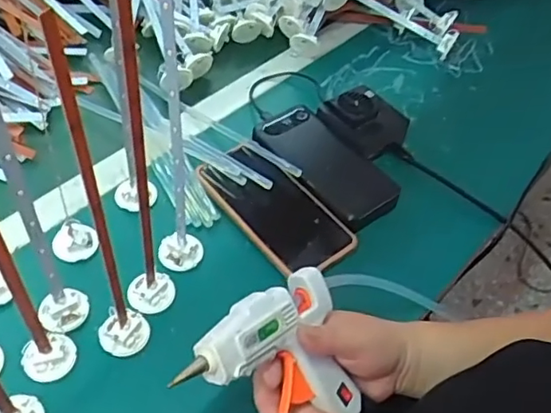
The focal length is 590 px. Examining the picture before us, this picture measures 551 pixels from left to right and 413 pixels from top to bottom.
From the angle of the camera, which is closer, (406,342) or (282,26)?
(406,342)

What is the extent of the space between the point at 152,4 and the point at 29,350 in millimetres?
439

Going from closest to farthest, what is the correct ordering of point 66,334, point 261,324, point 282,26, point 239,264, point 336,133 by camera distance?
point 261,324, point 66,334, point 239,264, point 336,133, point 282,26

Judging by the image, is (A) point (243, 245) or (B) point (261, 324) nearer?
(B) point (261, 324)

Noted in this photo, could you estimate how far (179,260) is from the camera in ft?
1.698

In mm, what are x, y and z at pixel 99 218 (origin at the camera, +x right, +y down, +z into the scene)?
(-110, 8, 367)

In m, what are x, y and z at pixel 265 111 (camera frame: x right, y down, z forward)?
(-0.011, -0.105, 0.648)

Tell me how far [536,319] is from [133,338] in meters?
0.317

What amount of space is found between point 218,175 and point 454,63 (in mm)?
360

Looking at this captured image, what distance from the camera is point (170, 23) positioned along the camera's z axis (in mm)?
709

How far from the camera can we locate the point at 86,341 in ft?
1.541

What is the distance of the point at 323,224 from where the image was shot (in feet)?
1.809

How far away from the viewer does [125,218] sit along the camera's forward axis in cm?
56.0

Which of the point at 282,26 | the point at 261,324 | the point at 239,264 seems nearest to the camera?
the point at 261,324

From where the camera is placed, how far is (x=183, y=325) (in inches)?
19.34

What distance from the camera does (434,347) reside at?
0.439 meters

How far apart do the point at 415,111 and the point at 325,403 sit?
1.255 ft

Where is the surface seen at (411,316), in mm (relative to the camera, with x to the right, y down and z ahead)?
(120, 97, 521)

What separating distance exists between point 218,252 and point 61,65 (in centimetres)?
29.0

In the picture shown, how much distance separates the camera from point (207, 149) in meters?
0.593

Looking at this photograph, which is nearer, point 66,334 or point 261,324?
point 261,324

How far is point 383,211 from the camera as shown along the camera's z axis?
562 millimetres

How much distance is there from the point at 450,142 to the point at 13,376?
0.488 meters
